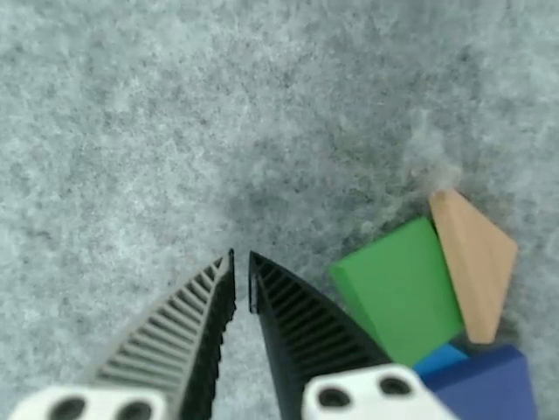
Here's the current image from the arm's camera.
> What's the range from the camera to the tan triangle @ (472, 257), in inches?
Depth: 4.4 in.
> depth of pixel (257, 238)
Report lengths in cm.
Depth: 12.4 cm.
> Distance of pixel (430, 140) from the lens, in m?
About 0.122 m from the camera.
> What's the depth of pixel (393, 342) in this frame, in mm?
Maybe 109 mm.
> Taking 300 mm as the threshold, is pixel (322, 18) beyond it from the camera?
Nope
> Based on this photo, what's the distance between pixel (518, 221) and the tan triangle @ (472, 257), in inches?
It's about 1.1 in.
